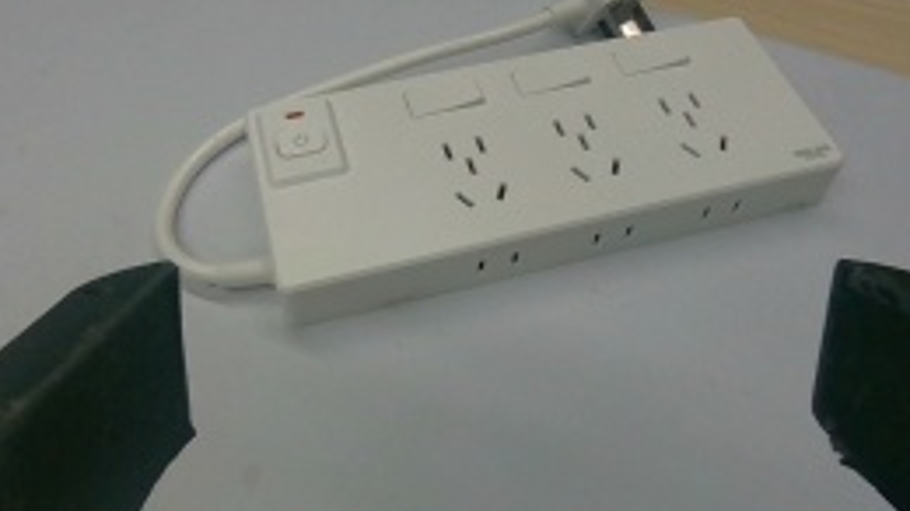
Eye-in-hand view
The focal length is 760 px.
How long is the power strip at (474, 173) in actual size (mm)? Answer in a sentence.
Based on the photo, the length of the power strip at (474, 173) is estimated at 209 millimeters.
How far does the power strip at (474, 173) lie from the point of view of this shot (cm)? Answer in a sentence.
The power strip at (474, 173) lies at roughly 27.9 centimeters from the camera.
